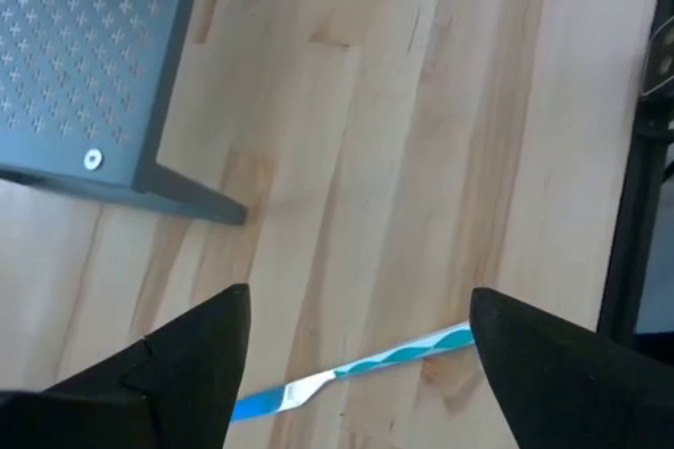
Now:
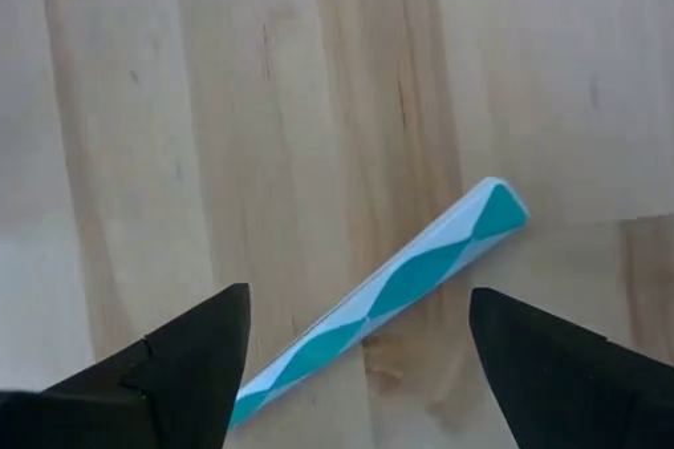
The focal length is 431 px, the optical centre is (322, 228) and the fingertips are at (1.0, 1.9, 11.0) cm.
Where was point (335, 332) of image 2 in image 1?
[415, 348]
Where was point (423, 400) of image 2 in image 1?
[443, 393]
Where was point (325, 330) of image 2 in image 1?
[411, 346]
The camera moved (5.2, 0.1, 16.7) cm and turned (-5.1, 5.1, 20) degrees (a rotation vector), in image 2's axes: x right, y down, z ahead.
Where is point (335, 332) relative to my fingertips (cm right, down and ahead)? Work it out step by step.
Match in image 1: (415, 348)
Lens distortion: small
Without the rotation = (415, 348) rotated by (5.1, -5.1, -20) degrees = (402, 276)
Disparity in x = 402 - 335 = 67 px
Pixels from centre = 402 - 322 = 80 px
Depth = (focal length × move right - pixels from centre × move ahead) / disparity = (431 × 5.2 - 80 × 16.7) / 67 = (2241.2 - 1336) / 67 = 905.2 / 67 = 13.5 cm
Right of the camera = (x - centre x) × depth / focal length = (335 - 322) × 13.5 / 431 = 0.4 cm
Down from the camera = (y - centre y) × depth / focal length = (332 - 228) × 13.5 / 431 = 3.3 cm
Offset = (right, down, depth) - fingertips = (0.4, 3.3, 13.5) - (1.0, 1.9, 11.0) = (-0.6, 1.4, 2.5) cm
Would closing now pinch that exact spot? no
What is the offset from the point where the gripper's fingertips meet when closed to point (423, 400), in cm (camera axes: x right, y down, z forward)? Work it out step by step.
Match in image 1: (443, 393)
Lens distortion: small
Without the rotation = (443, 393) rotated by (5.1, -5.1, -20) degrees = (441, 306)
Disparity in y = 306 - 400 = -94 px
Pixels from centre = 306 - 228 = 78 px
Depth = (focal length × move down - pixels from centre × move ahead) / disparity = (431 × 0.1 - 78 × 16.7) / (-94) = (43.1 - 1302.6) / (-94) = -1259.5 / (-94) = 13.4 cm
Right of the camera = (x - centre x) × depth / focal length = (423 - 322) × 13.4 / 431 = 3.1 cm
Down from the camera = (y - centre y) × depth / focal length = (400 - 228) × 13.4 / 431 = 5.3 cm
Offset = (right, down, depth) - fingertips = (3.1, 5.3, 13.4) - (1.0, 1.9, 11.0) = (2.1, 3.4, 2.4) cm
Would closing now pinch that exact spot? no
